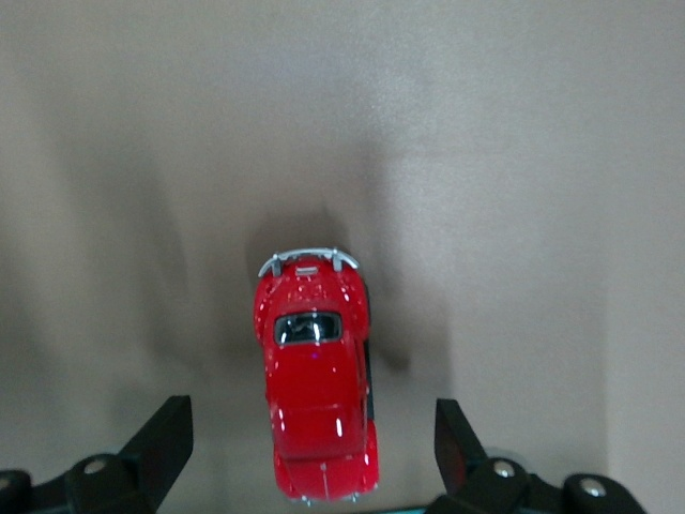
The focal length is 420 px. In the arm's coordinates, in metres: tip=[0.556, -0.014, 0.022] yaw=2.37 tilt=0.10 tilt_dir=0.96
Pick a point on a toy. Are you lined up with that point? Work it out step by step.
Toy: at (313, 318)
Going straight down, the gripper lands at: (317, 409)
Error right in the picture ~ -0.001 m
Error up in the picture ~ 0.040 m
Picture right, in the arm's axes = (cos(yaw), sin(yaw)) = (cos(2.37), sin(2.37)) = (-0.717, 0.697)
Picture up, in the arm's axes = (-sin(yaw), cos(yaw)) = (-0.697, -0.717)
Move = error right * picture right + error up * picture up = -0.001 * (-0.717, 0.697) + 0.040 * (-0.697, -0.717) = (-0.027, -0.029) m
New position = tip + move = (0.556, -0.014) + (-0.027, -0.029) = (0.529, -0.043) m
Distance to move = sqrt((-0.027)**2 + (-0.029)**2) = 0.040 m
Lined up (within 0.02 m)? 0.040 >= 0.02, so no
